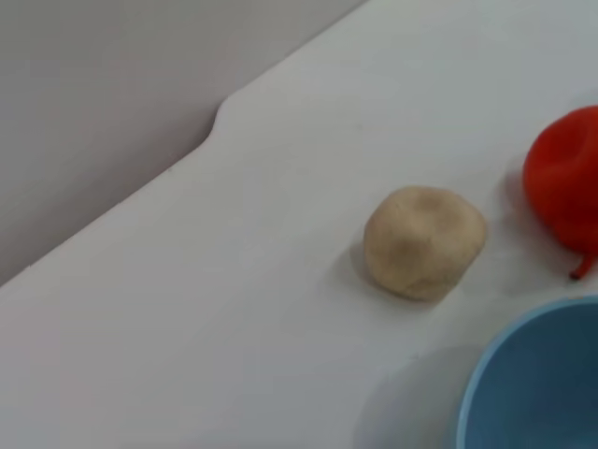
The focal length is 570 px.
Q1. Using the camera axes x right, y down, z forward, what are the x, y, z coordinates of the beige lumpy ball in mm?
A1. (66, 6, 284)

